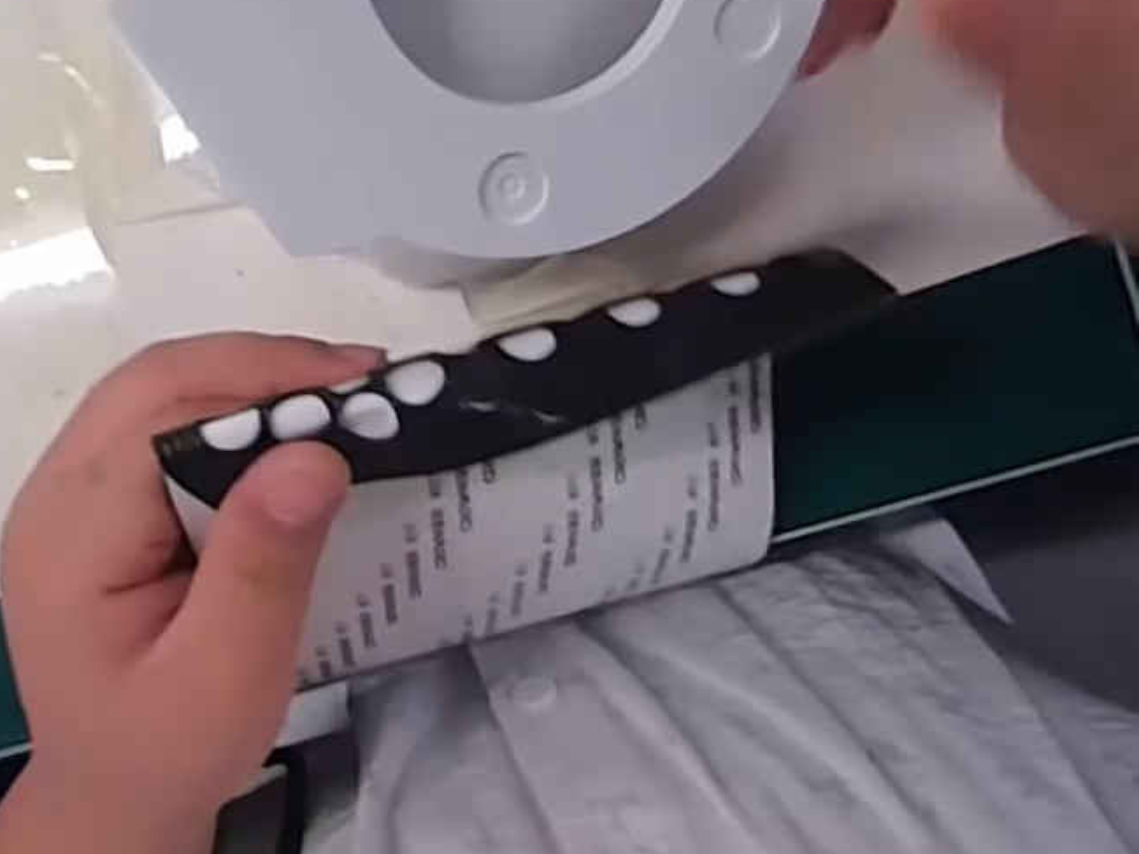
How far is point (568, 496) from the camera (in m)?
0.18
